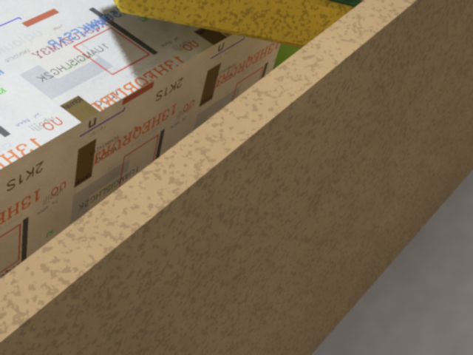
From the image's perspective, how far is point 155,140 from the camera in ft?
0.976

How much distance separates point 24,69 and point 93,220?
0.113 meters

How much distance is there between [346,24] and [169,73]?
8.0 centimetres

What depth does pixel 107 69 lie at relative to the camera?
269 millimetres

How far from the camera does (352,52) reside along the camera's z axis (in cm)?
20.7

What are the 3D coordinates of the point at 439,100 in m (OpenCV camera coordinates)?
(0.073, -0.028, 0.299)

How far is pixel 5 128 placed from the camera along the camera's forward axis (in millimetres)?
241

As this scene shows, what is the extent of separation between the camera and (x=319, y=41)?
209 millimetres

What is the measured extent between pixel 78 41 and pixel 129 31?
0.019m

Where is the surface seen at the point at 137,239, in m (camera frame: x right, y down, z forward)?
(-0.020, 0.012, 0.164)

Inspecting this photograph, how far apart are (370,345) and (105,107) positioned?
0.162 metres

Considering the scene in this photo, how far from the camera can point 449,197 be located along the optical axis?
0.411m

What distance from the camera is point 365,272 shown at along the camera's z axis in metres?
0.346

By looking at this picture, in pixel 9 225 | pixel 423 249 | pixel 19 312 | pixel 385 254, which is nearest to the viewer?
pixel 19 312

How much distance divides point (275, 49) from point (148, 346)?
0.172 m

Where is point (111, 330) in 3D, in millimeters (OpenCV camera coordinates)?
(-27, 33, 176)

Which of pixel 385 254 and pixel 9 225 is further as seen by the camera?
pixel 385 254

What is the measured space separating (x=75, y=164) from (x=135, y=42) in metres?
0.049

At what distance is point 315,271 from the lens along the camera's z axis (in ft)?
0.927

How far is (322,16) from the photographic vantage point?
0.285m

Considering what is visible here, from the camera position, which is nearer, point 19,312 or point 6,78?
point 19,312

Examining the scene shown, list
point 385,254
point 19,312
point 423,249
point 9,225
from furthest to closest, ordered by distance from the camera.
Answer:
point 423,249, point 385,254, point 9,225, point 19,312
